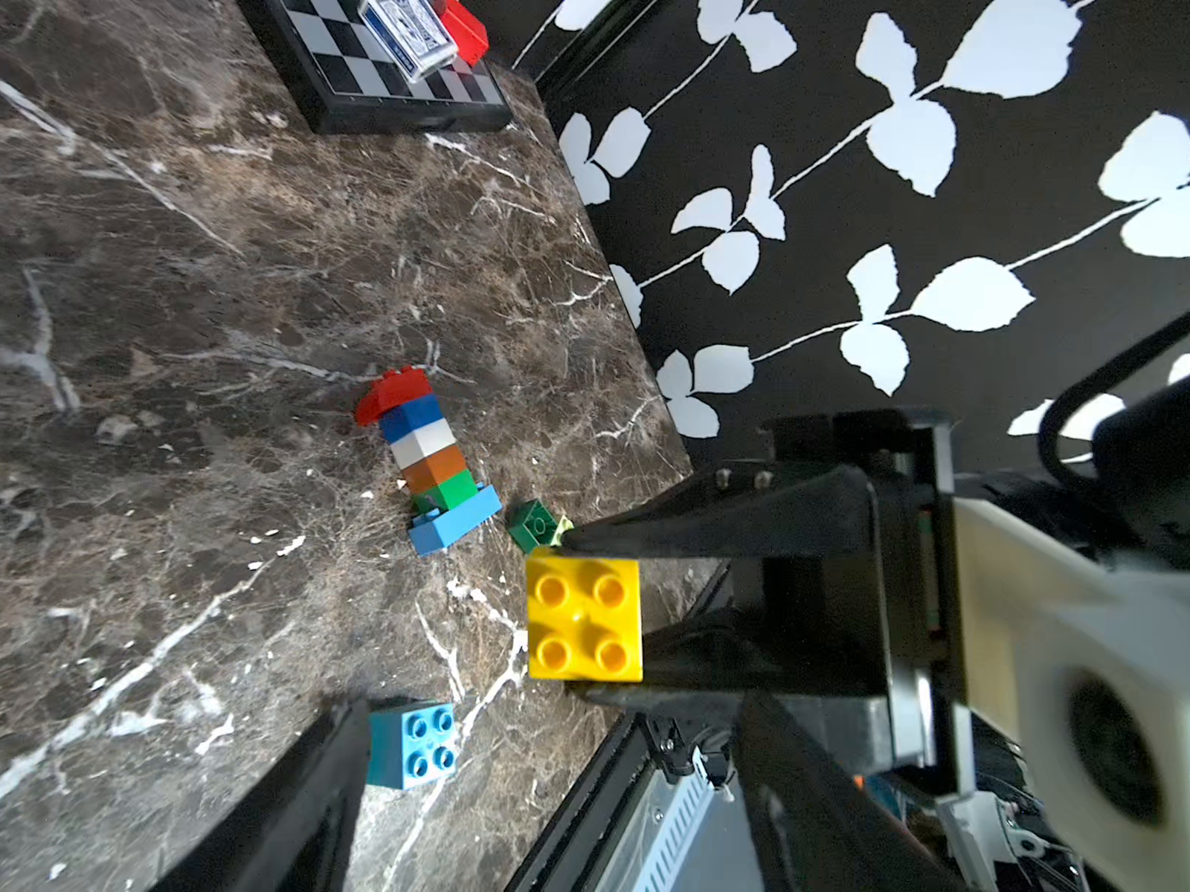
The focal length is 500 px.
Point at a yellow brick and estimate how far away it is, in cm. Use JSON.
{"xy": [584, 596], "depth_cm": 13.9}
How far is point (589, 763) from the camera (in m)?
0.415
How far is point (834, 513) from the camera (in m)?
0.129
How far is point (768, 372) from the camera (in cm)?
72.4
